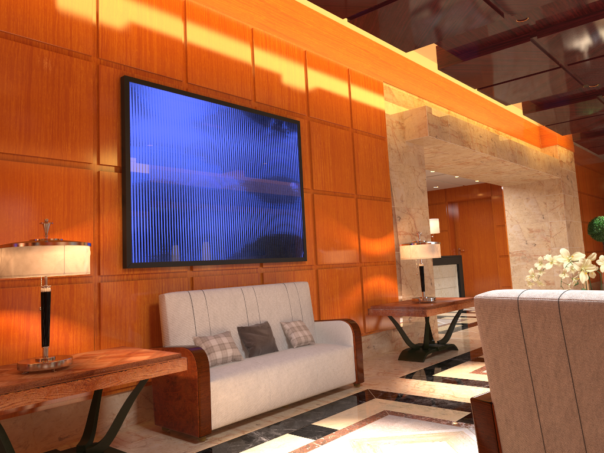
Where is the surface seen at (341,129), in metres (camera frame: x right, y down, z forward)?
(0.46, -0.89, 6.09)

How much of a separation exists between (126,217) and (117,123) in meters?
0.72

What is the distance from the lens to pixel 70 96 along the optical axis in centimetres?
367

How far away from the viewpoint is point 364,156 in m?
6.37

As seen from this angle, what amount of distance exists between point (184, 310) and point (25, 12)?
7.62 ft

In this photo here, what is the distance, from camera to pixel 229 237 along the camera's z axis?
4.55 metres

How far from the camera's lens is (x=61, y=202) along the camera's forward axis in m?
3.54

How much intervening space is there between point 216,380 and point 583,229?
518 inches

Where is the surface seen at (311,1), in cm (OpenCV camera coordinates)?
(8, -171, 438)

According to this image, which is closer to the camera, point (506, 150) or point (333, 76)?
point (333, 76)

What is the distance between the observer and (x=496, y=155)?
8.86m

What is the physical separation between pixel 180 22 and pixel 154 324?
252 centimetres

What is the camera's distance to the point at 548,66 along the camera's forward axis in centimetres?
619

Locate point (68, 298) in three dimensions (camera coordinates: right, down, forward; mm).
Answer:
(-1562, 620, 3500)

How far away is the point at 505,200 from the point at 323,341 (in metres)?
9.04

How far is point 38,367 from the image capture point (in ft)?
8.73

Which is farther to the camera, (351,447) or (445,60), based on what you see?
(445,60)

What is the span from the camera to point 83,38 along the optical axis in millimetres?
3795

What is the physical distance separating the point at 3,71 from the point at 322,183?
323cm

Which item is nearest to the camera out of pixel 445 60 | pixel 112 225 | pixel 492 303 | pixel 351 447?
pixel 492 303

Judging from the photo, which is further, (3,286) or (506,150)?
(506,150)

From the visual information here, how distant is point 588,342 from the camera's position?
151cm

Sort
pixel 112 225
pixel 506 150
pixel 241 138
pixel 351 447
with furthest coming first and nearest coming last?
pixel 506 150 > pixel 241 138 > pixel 112 225 > pixel 351 447
